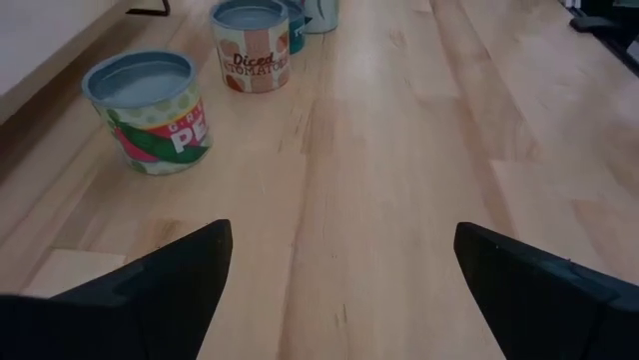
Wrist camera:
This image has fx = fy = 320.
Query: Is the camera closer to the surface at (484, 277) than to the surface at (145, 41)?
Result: yes
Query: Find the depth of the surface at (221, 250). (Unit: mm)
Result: The surface at (221, 250) is at a depth of 95 mm.
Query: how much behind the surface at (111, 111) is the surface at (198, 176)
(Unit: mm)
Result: The surface at (198, 176) is more remote from the camera than the surface at (111, 111) by 41 mm.
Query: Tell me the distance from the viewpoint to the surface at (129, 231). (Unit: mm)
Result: From the lens, the surface at (129, 231) is about 194 mm away.
